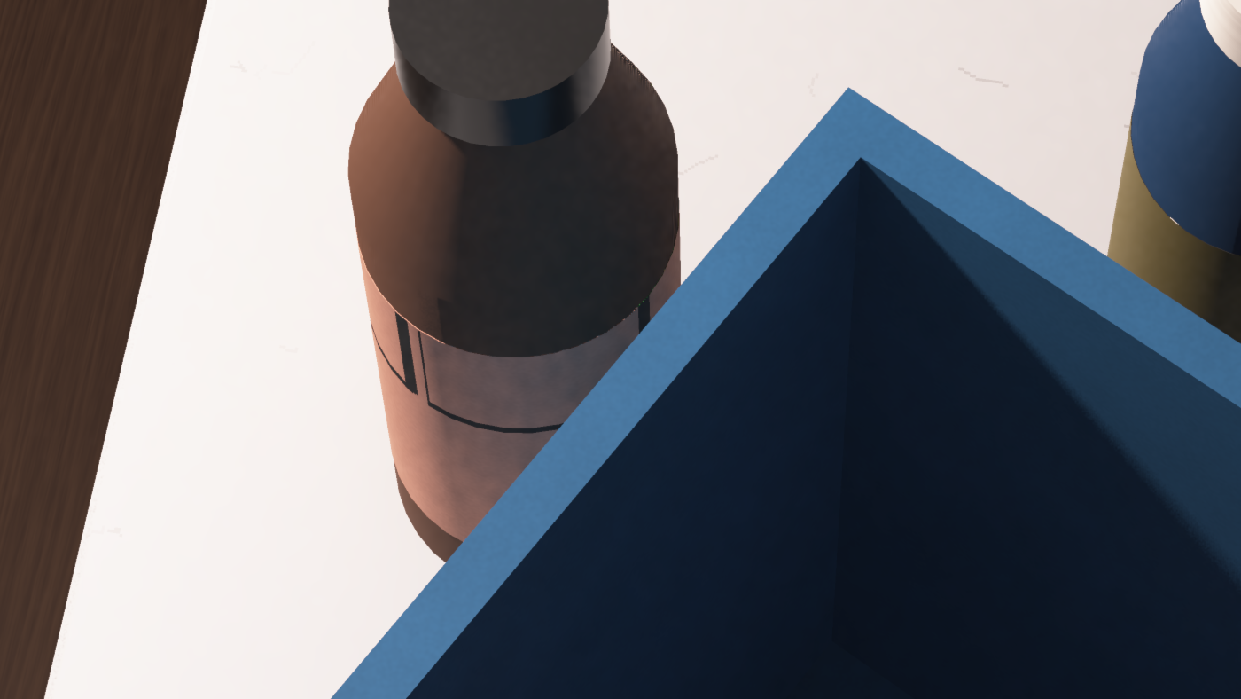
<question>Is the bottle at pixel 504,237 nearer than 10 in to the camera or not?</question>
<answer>no</answer>
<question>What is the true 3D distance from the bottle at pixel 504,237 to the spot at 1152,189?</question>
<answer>Roughly 4.2 in in a straight line.</answer>
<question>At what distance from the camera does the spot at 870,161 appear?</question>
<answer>About 22.6 in from the camera.</answer>
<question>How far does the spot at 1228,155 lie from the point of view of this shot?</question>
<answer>The spot at 1228,155 sits about 25.5 in away.</answer>
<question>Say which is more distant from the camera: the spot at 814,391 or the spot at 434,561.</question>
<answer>The more distant is the spot at 434,561.</answer>
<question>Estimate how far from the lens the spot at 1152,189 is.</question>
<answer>It's 26.3 in away.</answer>
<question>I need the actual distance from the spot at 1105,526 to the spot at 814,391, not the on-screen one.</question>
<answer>Around 1.8 in.</answer>
